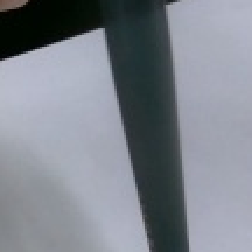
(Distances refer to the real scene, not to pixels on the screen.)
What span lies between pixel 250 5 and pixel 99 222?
0.992 feet

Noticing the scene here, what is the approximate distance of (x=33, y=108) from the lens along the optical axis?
0.42m

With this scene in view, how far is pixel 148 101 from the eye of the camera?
0.13m

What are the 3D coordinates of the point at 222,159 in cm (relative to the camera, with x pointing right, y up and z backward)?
(5.9, -2.1, -30.6)

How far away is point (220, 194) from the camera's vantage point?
281 millimetres

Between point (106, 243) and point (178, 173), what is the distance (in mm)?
148

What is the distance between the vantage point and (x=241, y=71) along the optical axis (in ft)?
1.28

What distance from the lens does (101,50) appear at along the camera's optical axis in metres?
0.49

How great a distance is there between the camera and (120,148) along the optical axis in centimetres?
34.4

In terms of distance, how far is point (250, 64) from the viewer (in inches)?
15.66

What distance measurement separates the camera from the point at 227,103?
0.36 metres

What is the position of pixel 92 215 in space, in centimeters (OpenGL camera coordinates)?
(-1.9, -5.2, -29.2)

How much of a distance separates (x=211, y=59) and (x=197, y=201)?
17.3 cm

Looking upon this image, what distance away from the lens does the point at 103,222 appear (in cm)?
28.5

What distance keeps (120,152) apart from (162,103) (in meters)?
0.21

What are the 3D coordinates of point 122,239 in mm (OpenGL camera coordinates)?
(-2, -61, -270)
